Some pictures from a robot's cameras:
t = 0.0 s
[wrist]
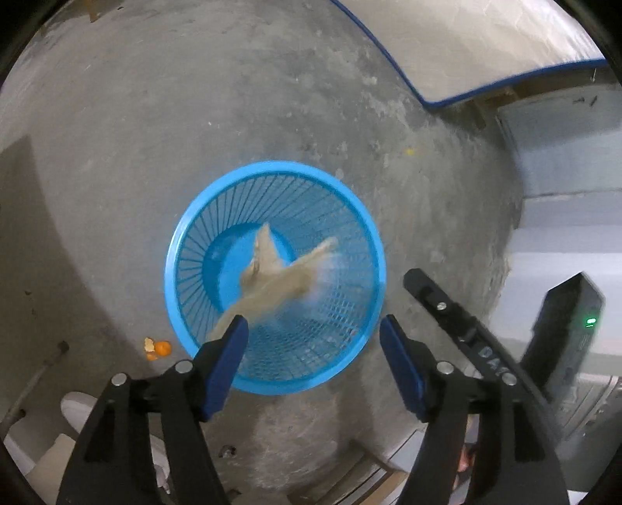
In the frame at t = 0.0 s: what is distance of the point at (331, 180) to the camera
The point at (331, 180) lies at roughly 25.5 centimeters from the camera.
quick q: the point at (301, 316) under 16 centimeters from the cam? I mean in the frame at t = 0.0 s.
No.
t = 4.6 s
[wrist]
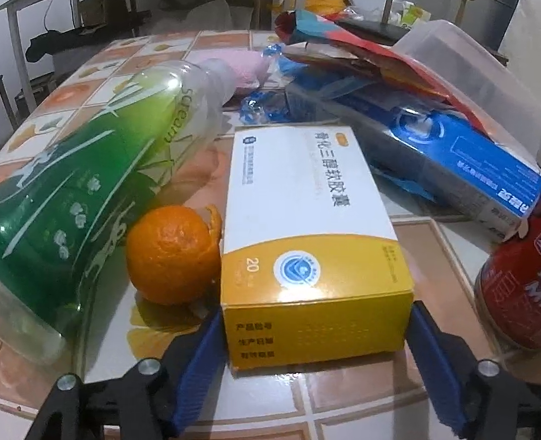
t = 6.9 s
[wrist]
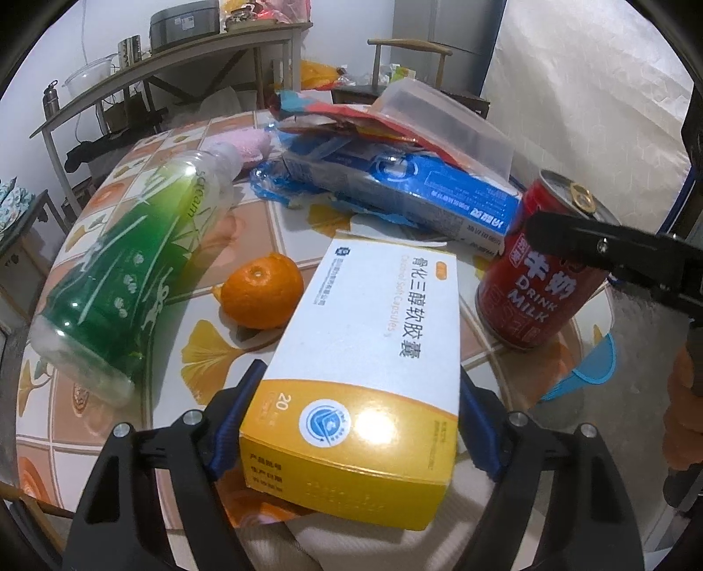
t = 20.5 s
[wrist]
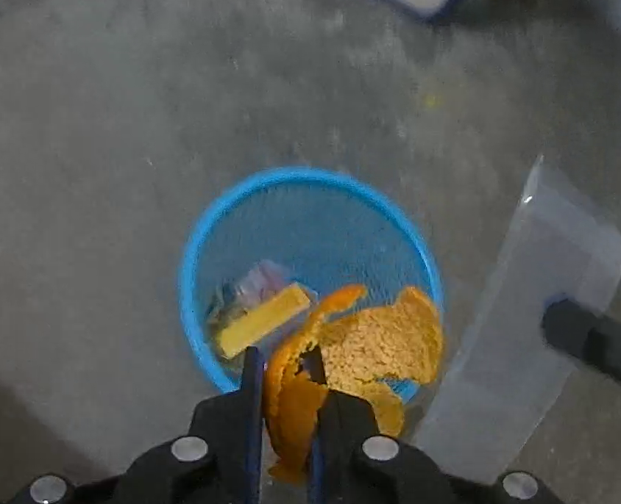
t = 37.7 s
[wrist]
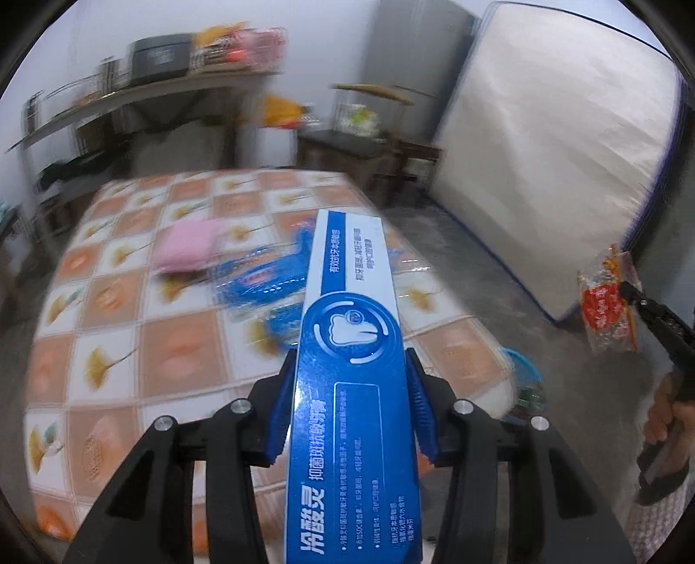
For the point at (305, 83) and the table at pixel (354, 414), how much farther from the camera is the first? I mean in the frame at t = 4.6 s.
The difference in camera distance, the point at (305, 83) minus the table at pixel (354, 414), is 11.2 centimeters.
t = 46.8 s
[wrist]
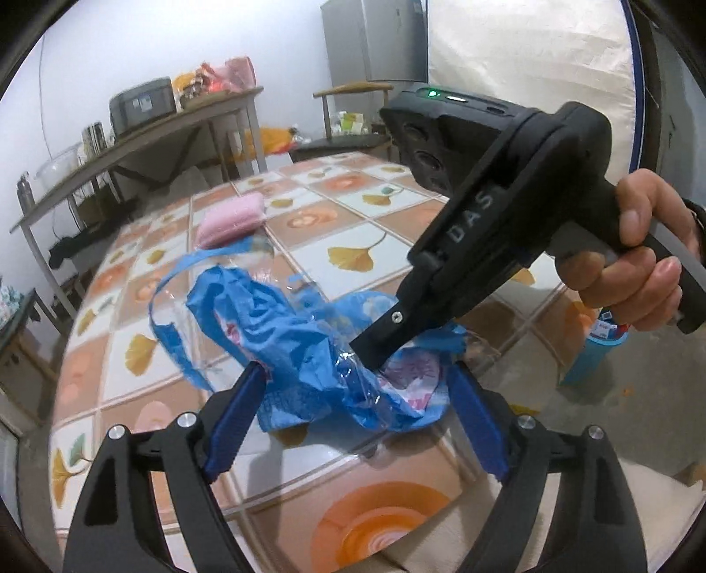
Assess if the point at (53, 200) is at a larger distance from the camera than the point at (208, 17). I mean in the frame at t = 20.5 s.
No.
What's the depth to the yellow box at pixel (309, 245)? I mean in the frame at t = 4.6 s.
The distance between the lens and the yellow box at pixel (309, 245) is 11.7 centimeters.
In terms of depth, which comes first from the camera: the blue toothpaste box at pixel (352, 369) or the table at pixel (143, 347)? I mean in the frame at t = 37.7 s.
The nearer to the camera, of the blue toothpaste box at pixel (352, 369) and the table at pixel (143, 347), is the blue toothpaste box.
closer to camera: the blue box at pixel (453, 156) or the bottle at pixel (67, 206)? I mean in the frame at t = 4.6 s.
Comparing the blue box at pixel (453, 156) and the bottle at pixel (67, 206), the smaller distance from the camera belongs to the bottle.
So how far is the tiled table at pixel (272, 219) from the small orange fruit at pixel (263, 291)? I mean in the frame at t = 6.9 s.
Measured in 3D, the distance from the tiled table at pixel (272, 219) to the small orange fruit at pixel (263, 291) is 10.6 centimeters.
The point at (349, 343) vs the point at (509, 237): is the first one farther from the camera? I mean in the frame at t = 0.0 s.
No.
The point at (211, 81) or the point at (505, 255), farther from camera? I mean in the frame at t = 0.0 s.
Between the point at (505, 255) and the point at (211, 81), the one that lies farther from the camera is the point at (505, 255).
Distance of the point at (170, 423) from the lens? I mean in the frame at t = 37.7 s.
The estimated depth of the point at (170, 423) from the camera is 6.4 centimeters.
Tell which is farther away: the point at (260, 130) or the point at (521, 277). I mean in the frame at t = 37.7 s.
Of the point at (260, 130) and the point at (521, 277), the more distant from the viewpoint is the point at (260, 130).
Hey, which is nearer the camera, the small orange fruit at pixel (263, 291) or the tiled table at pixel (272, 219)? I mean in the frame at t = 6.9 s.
From the camera's viewpoint, the closer of the small orange fruit at pixel (263, 291) and the tiled table at pixel (272, 219) is the small orange fruit.
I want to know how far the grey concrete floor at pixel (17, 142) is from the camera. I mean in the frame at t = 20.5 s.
The grey concrete floor at pixel (17, 142) appears at a camera distance of 55.9 centimeters.
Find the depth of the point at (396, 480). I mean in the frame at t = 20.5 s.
Seen from the camera, the point at (396, 480) lies at a depth of 7.0 centimeters.
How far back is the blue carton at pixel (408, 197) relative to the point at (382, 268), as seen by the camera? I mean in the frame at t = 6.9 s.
The distance from the camera to the blue carton at pixel (408, 197) minus the distance to the point at (382, 268) comes out to 5.0 centimeters.
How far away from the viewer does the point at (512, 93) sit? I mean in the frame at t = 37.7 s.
Seen from the camera, the point at (512, 93) lies at a depth of 101.7 centimeters.
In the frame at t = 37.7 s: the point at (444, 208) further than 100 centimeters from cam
Yes.
